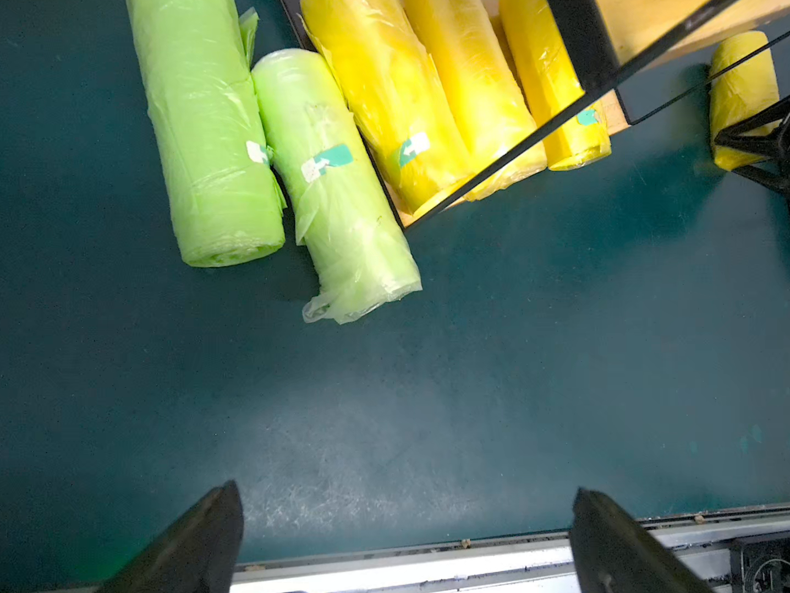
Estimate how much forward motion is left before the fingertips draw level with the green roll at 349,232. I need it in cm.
13.0 centimeters.

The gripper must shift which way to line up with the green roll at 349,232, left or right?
Left.

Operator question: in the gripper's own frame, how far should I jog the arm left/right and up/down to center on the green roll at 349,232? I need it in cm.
Left by 3.1 centimeters, up by 3.0 centimeters.

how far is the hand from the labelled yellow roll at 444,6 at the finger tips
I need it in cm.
25.6 centimeters.

